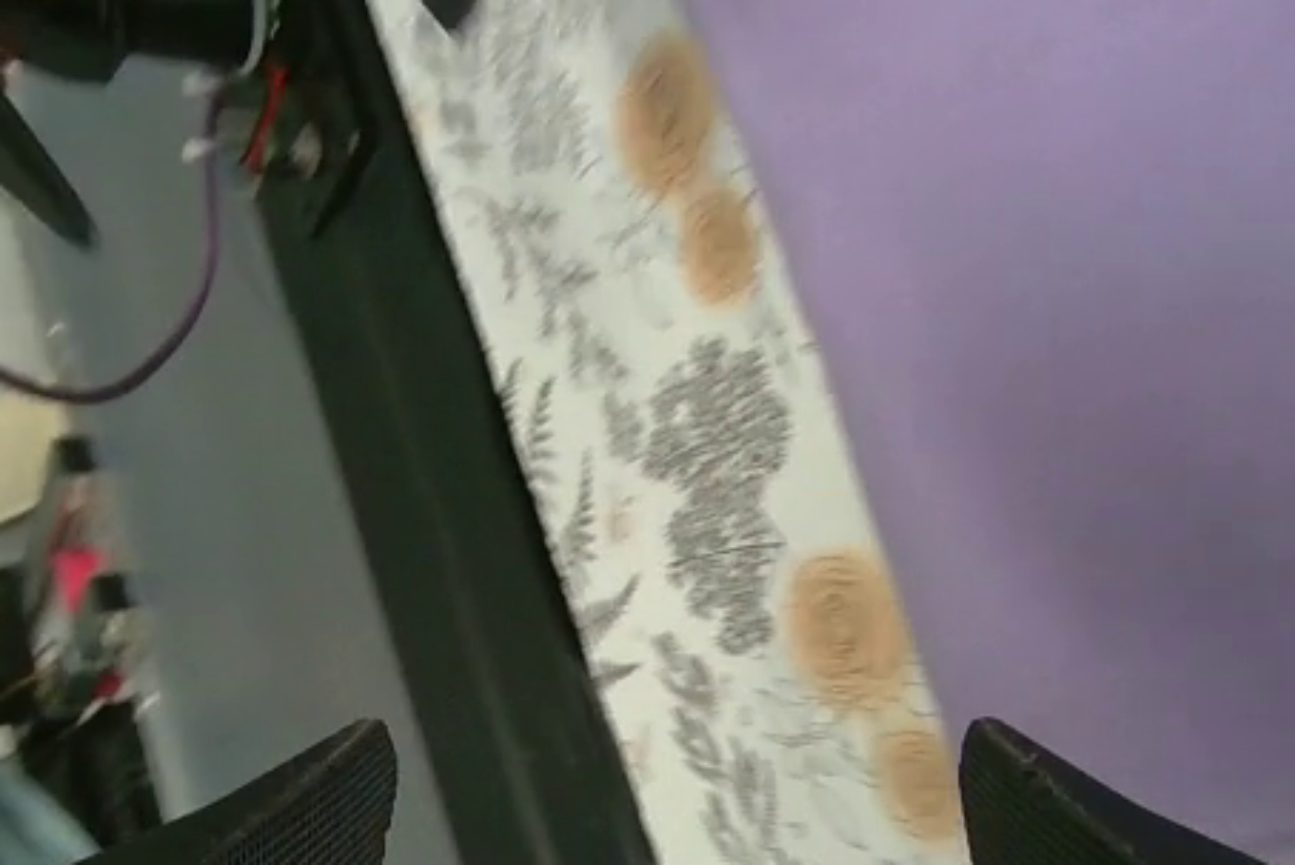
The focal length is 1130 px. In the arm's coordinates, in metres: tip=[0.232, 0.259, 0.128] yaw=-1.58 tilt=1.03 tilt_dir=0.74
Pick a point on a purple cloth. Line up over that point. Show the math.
Purple cloth: pixel (1188, 209)
Spot straight below the gripper: (1121, 622)
Error right in the image ≈ 0.010 m
Error up in the image ≈ 0.078 m
Image right, in the arm's axes = (cos(yaw), sin(yaw)) = (cos(-1.58), sin(-1.58)) = (-0.009, -1.000)
Image up, in the arm's axes = (-sin(yaw), cos(yaw)) = (1.000, -0.009)
Move = error right × image right + error up × image up = 0.010 × (-0.009, -1.000) + 0.078 × (1.000, -0.009) = (0.078, -0.011) m
Goal = tip + move = (0.232, 0.259) + (0.078, -0.011) = (0.310, 0.248) m
Length of the move = √(0.078² + (-0.011)²) = 0.079 m
Lined up before the move (within 0.02 m)? 0.079 ≥ 0.02, so no
